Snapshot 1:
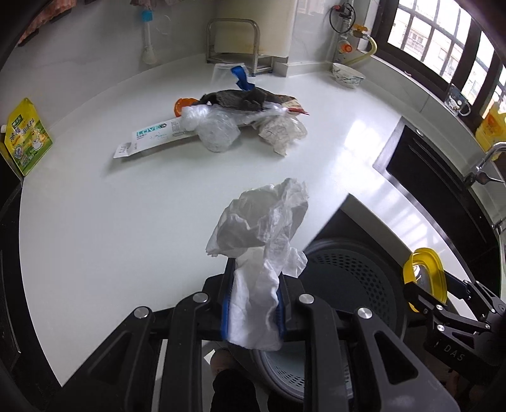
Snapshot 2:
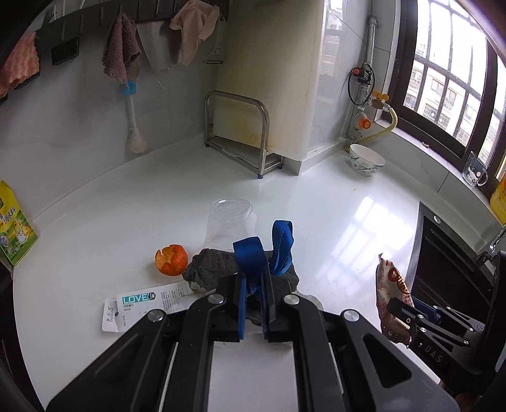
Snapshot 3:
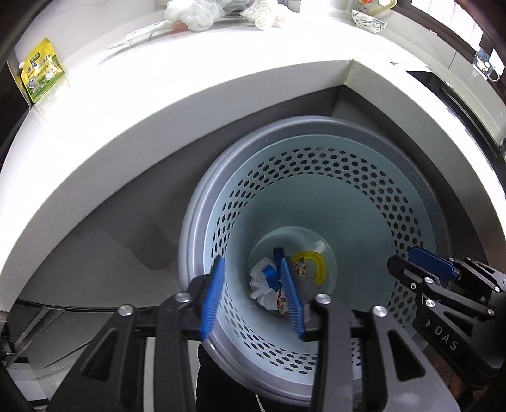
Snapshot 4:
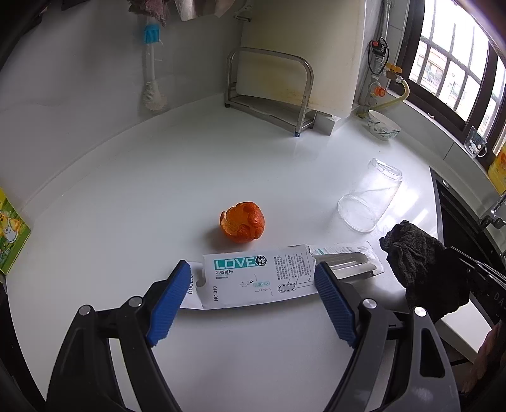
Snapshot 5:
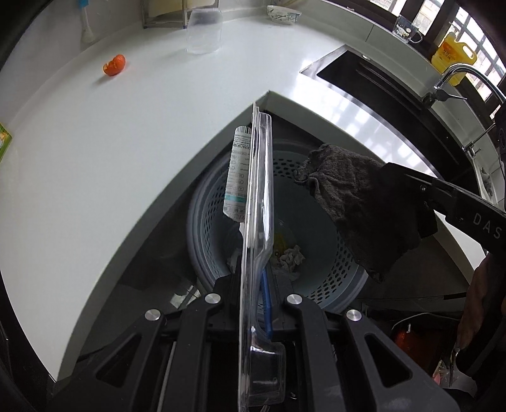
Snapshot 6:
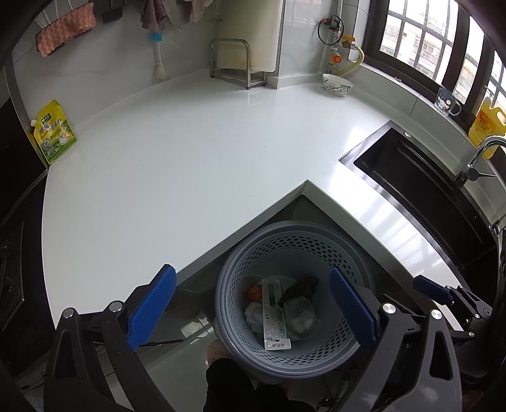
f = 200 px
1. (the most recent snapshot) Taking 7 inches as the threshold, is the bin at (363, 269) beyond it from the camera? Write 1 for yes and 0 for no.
1
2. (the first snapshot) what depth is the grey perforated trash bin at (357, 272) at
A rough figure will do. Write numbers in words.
Thirteen inches
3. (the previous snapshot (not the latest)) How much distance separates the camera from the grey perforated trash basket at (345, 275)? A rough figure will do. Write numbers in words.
Ten inches
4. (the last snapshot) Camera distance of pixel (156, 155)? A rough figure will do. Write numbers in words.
Thirteen inches
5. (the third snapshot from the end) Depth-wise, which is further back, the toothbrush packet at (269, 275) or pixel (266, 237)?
Pixel (266, 237)
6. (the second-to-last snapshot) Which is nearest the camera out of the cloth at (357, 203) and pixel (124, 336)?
Pixel (124, 336)
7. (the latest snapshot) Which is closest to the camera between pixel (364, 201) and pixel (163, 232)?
Pixel (163, 232)
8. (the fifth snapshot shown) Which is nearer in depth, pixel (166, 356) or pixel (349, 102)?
Pixel (166, 356)
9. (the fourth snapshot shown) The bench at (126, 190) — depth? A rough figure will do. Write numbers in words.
Ten inches
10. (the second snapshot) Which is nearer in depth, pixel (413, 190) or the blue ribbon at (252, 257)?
The blue ribbon at (252, 257)
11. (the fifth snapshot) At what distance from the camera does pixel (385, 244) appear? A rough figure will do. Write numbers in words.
Five inches
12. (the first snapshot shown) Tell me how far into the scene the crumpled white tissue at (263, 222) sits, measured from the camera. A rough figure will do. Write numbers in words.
Four inches
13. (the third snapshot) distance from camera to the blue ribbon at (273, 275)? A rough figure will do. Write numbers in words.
Thirteen inches
